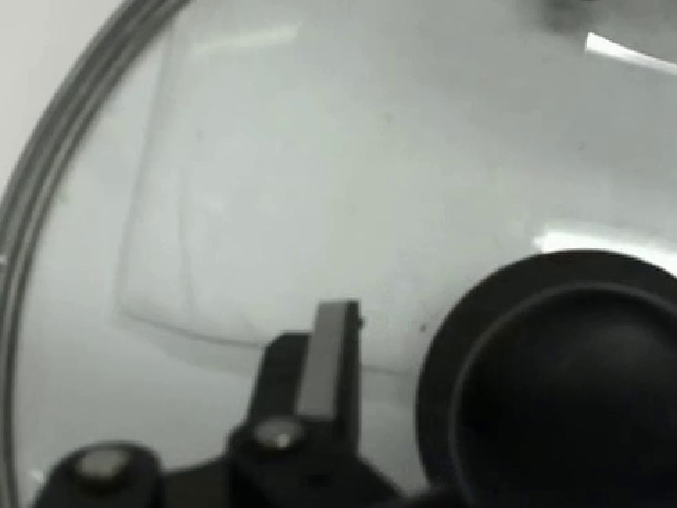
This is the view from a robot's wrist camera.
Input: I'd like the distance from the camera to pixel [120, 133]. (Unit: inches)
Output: The depth of pixel [120, 133] is 9.4 in.
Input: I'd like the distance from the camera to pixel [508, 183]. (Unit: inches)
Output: The depth of pixel [508, 183] is 8.9 in.
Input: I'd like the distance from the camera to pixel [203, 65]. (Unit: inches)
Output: The depth of pixel [203, 65] is 9.3 in.
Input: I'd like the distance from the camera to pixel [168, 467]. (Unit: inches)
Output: The depth of pixel [168, 467] is 9.2 in.
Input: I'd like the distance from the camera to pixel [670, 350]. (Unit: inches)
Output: The depth of pixel [670, 350] is 6.8 in.
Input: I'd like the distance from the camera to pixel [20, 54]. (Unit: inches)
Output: The depth of pixel [20, 54] is 9.7 in.
